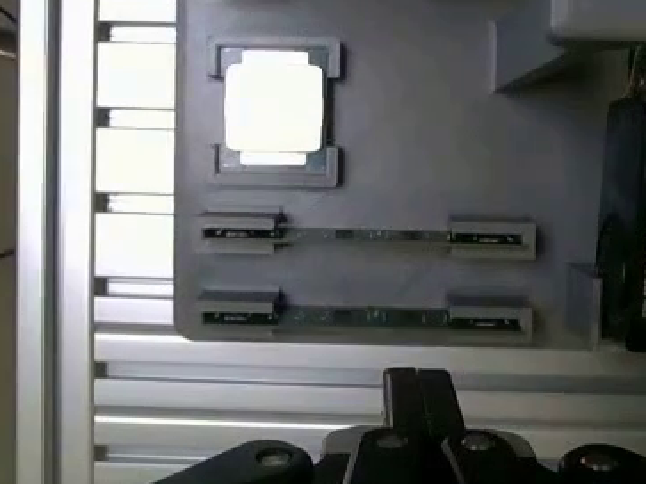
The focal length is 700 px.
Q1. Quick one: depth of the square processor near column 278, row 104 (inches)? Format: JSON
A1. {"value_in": 11.8}

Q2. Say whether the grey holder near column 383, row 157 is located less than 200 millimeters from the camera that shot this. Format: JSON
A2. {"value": false}

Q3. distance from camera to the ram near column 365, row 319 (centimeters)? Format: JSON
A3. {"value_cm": 32.3}

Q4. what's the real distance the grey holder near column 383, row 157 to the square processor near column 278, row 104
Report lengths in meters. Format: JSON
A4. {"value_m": 0.052}

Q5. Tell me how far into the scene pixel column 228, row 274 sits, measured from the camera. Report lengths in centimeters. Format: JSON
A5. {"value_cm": 32.5}

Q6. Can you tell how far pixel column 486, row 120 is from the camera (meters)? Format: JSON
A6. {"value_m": 0.307}

